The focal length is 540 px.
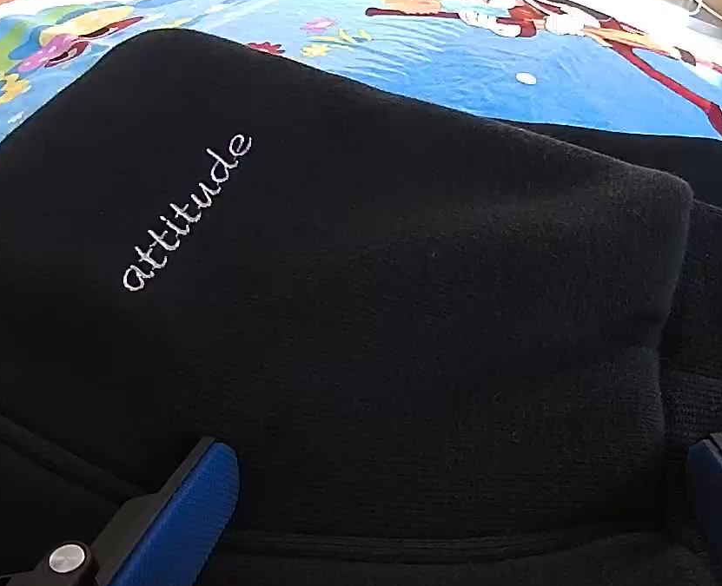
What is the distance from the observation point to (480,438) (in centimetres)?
10.8

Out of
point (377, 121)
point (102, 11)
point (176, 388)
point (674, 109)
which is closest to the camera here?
point (176, 388)

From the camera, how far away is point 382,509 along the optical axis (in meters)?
0.104

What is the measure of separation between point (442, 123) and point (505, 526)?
4.64 inches

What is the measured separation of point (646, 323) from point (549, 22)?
1.044 feet

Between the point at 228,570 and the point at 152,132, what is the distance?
127mm

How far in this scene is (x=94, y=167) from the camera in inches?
5.66

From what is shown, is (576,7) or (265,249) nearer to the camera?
(265,249)

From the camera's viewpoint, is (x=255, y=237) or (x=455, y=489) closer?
(x=455, y=489)

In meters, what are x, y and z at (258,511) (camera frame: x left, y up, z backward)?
(0.023, -0.046, -0.107)

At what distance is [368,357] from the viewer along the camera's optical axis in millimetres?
120

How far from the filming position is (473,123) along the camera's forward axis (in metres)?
0.158

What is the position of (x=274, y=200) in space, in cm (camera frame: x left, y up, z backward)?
(2.5, 2.6, -15.2)

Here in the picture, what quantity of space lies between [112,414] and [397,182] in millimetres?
99

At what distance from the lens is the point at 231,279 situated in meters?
0.136

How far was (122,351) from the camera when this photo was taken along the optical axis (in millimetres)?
123

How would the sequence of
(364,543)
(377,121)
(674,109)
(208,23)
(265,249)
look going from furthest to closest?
(208,23)
(674,109)
(377,121)
(265,249)
(364,543)

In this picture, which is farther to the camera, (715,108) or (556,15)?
(556,15)

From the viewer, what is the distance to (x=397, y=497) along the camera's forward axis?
0.343 feet

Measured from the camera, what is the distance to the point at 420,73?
27.4 cm

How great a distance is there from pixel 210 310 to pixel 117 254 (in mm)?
32

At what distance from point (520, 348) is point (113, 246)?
4.25 inches

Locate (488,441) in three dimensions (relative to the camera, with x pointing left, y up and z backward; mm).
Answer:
(-26, -31, -107)
